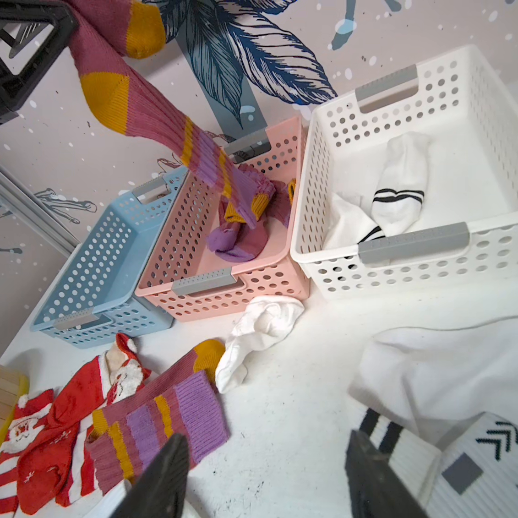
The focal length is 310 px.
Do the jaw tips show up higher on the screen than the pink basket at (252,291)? no
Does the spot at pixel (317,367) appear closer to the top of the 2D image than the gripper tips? yes
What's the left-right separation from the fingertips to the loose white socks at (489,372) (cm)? right 16.6 cm
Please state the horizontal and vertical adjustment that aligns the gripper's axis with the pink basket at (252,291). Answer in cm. left 1.7 cm; down 9.1 cm
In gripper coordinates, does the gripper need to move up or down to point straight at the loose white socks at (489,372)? down
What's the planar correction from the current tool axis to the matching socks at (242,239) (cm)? left 3.6 cm; down 7.6 cm
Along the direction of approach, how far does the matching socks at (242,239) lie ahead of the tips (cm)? 36.5 cm
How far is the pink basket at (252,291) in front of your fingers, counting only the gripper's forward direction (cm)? 24.8 cm
